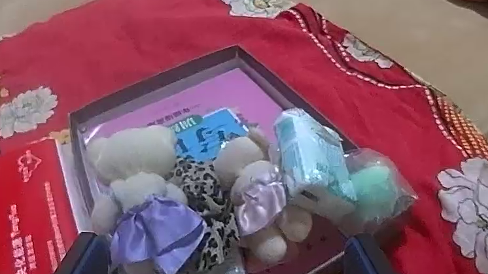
### How big is the pale blue tissue pack along its longest side?
[A] 83 mm
[B] 19 mm
[C] 39 mm
[D] 9 mm
[A]

### Distance between the pale blue tissue pack at pixel (x=315, y=173) and the teddy bear at pixel (x=271, y=223) please
[A] 5 mm
[B] 45 mm
[C] 21 mm
[D] 10 mm
[B]

### the depth at the teddy bear at pixel (x=271, y=223)?
[A] 168 mm
[B] 263 mm
[B]

### From this vantage point, how far off is the pale blue tissue pack?
[A] 249 mm
[B] 356 mm
[C] 509 mm
[D] 174 mm
[A]

